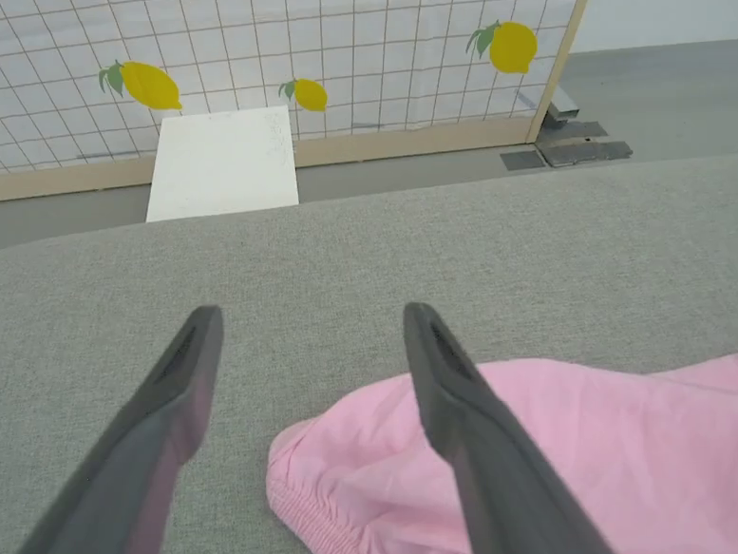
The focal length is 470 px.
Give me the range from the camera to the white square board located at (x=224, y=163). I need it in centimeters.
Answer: 69.5 centimeters.
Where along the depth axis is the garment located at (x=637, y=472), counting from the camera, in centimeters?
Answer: 20.1 centimeters.
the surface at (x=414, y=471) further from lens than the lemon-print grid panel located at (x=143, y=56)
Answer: No.
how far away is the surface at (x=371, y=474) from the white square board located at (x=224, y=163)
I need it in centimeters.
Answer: 60.7 centimeters.
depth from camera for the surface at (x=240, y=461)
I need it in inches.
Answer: 8.8 inches.
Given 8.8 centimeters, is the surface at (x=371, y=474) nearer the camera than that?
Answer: No.
